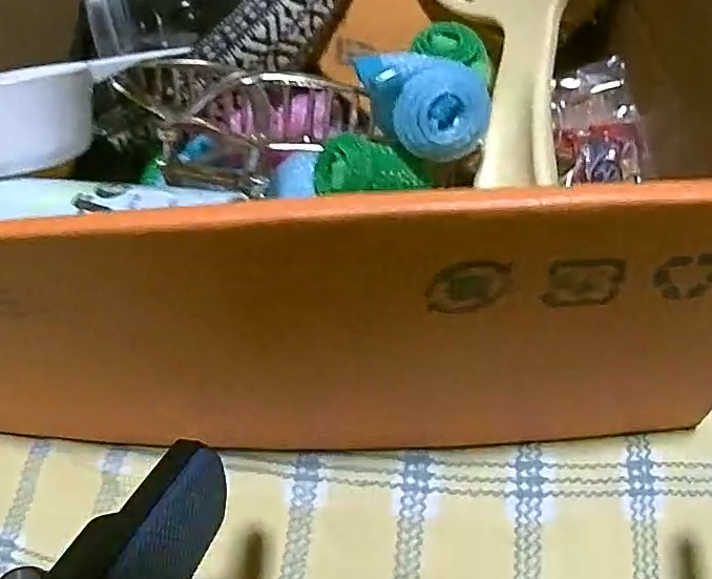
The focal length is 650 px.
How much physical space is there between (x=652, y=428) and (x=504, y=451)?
0.038 meters

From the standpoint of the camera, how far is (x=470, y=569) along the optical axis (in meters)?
0.142

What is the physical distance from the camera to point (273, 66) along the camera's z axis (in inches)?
8.01

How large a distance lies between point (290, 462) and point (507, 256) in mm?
95

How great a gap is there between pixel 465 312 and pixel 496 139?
7.6 centimetres

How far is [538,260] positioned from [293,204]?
0.038 metres

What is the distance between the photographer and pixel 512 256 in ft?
0.313

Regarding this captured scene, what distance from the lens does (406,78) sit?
0.498ft

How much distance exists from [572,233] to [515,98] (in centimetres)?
9.2

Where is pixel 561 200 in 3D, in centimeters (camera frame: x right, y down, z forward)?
(2.8, -1.2, 8.7)

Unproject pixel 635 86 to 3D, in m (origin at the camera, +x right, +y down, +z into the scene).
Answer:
(0.093, -0.069, 0.197)

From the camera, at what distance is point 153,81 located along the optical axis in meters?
0.193

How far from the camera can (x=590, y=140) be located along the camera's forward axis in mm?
191

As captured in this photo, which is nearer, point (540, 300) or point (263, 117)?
point (540, 300)

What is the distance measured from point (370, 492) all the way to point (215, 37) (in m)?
0.141

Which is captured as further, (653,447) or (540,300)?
(653,447)

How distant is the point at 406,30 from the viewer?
0.220m

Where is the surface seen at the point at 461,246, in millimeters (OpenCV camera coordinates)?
(15, -6, 94)

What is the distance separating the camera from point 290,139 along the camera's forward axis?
0.673 feet

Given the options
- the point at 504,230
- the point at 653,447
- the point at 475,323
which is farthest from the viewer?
the point at 653,447

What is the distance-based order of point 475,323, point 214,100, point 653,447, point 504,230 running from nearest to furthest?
point 504,230
point 475,323
point 653,447
point 214,100

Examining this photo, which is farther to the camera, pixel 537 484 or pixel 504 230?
pixel 537 484

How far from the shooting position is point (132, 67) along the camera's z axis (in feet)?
0.616
